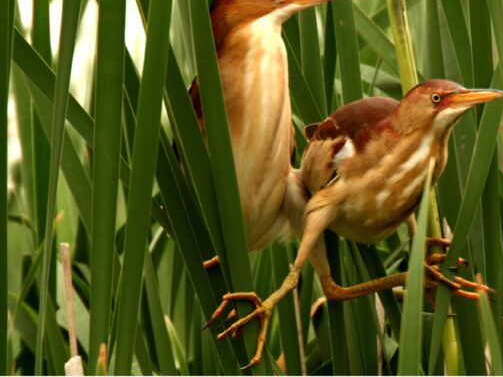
[request] Please compute the straight-line distance between the crouching bittern seen at (368,184) and the sunlit grass blade seen at (146,136). Measure in cm.
[reply] 16.0
[request] Compare the crouching bittern seen at (368,184) with the sunlit grass blade seen at (146,136): which one is closer to the camera?
[reply] sunlit grass blade
[request] How far is the blade of grass seen at (216,132) from me, looking through this camera, in cm?
[reply] 64.0
